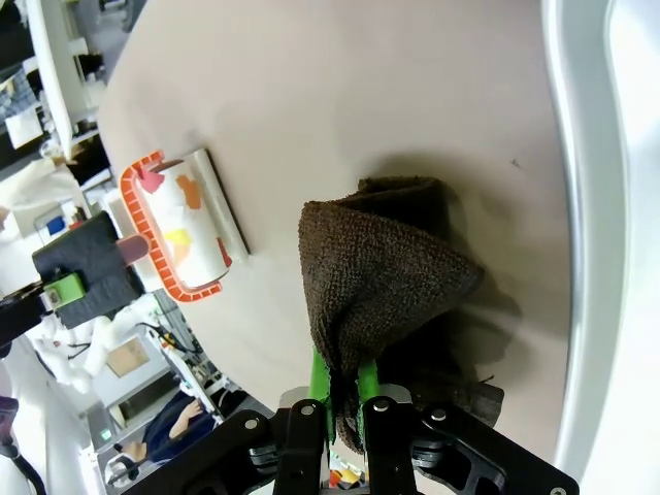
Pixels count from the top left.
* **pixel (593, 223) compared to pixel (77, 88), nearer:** pixel (593, 223)
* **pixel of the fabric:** (377, 279)
